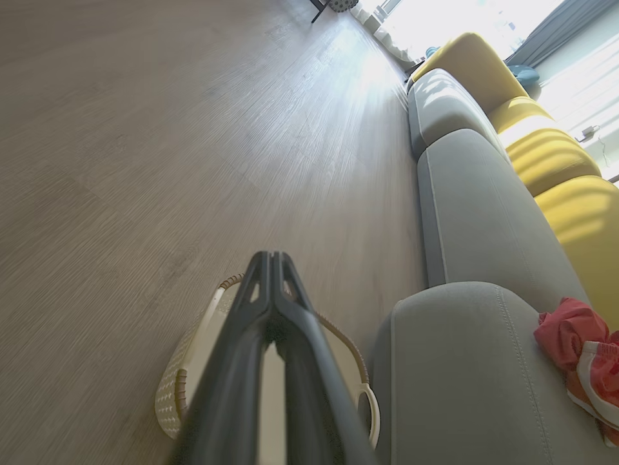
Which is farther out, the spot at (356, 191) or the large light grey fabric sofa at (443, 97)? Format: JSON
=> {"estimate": "large light grey fabric sofa at (443, 97)"}
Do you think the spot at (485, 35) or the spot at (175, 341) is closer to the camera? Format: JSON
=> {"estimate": "spot at (175, 341)"}
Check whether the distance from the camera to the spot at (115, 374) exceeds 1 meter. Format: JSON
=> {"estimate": false}
